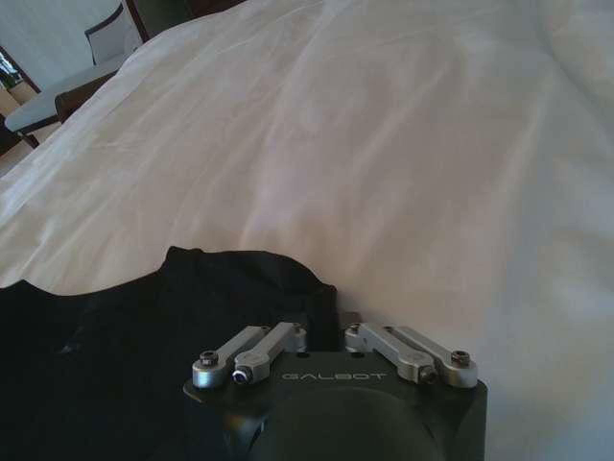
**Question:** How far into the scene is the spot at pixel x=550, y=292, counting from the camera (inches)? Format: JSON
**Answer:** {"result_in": 6.9}

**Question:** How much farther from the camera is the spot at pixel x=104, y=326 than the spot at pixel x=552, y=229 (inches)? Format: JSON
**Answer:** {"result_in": 3.2}

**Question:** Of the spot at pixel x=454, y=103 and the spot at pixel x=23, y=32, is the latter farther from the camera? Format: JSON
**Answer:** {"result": true}

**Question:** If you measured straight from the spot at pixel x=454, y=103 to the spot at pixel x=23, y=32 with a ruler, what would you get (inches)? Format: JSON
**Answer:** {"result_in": 171.1}

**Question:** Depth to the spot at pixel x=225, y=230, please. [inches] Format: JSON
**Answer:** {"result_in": 12.1}

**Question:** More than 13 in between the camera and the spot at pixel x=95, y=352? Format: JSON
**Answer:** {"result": false}

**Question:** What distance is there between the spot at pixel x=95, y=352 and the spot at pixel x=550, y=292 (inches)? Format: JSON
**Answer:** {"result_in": 11.2}

